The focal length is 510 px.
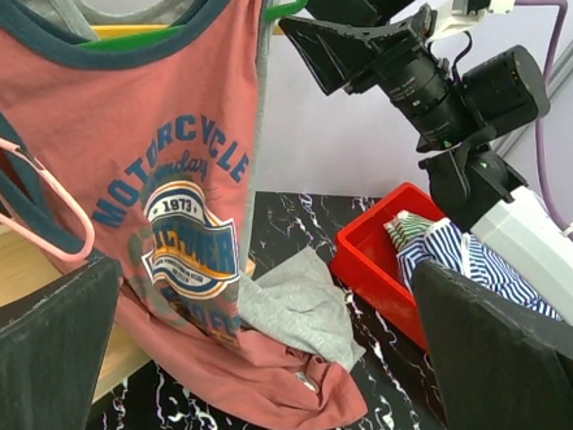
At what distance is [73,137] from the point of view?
400 mm

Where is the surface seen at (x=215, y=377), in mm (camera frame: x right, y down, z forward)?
(-77, 174, 542)

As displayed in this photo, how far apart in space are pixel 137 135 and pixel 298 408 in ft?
1.263

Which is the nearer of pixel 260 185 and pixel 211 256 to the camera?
pixel 211 256

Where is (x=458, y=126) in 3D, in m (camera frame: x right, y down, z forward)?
(0.162, -0.084, 0.481)

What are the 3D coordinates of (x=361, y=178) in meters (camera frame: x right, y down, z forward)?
(0.148, -0.072, 1.006)

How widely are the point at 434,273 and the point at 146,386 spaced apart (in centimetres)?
53.0

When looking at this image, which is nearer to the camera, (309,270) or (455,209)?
(455,209)

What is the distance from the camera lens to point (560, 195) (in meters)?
0.954

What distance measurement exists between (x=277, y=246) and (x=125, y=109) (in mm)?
473

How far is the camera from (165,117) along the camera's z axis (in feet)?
1.430

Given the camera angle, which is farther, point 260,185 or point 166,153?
point 260,185

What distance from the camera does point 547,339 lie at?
88mm

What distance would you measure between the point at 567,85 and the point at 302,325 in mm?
697

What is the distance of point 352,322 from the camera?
781mm

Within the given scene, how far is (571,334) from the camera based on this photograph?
3.61 inches

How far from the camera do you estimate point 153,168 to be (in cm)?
45.7

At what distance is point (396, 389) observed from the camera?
0.719 metres

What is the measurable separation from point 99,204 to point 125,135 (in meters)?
0.072

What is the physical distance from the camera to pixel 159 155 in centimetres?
45.8

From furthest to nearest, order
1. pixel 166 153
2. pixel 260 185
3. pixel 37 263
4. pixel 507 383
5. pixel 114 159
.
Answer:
pixel 260 185 > pixel 37 263 > pixel 166 153 > pixel 114 159 > pixel 507 383

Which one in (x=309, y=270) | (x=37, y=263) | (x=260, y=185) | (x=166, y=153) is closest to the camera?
(x=166, y=153)

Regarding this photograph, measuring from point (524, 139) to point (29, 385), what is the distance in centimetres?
108.3
